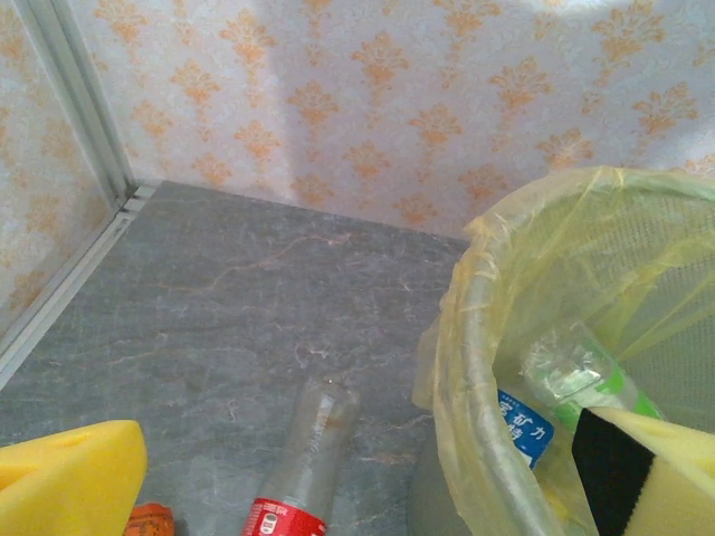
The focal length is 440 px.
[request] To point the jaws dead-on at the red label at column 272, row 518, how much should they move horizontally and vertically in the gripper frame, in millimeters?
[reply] 62 millimeters to the left, 233 millimeters down.
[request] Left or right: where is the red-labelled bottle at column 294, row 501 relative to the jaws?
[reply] Left.
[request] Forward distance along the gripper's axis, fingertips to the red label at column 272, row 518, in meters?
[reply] Roughly 0.139 meters.
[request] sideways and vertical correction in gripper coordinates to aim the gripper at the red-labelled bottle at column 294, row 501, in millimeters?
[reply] 47 millimeters to the left, 231 millimeters down.
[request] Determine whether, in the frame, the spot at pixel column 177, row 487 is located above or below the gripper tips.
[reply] Below.
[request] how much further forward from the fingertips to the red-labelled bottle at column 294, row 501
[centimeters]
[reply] Roughly 15.1 centimeters.
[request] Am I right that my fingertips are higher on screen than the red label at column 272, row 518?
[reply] Yes.
